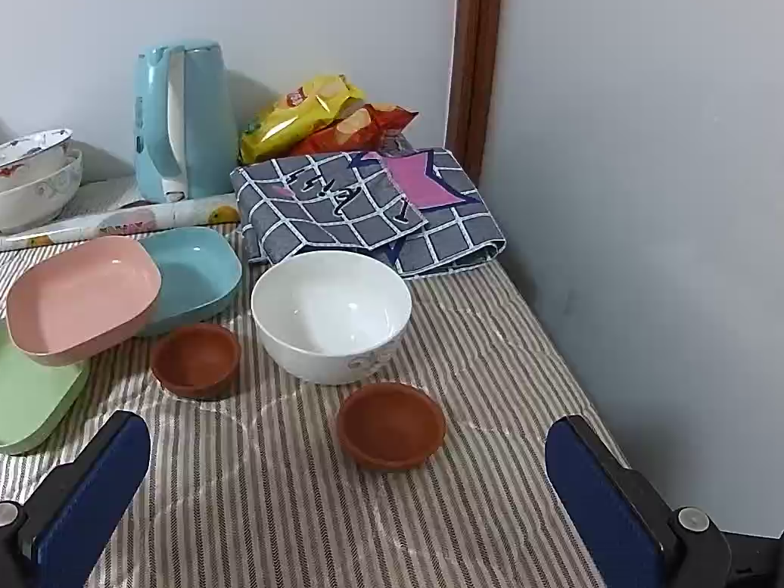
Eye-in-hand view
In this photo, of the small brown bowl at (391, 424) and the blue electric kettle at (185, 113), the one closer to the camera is the small brown bowl.
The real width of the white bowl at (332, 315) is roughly 0.117 meters.
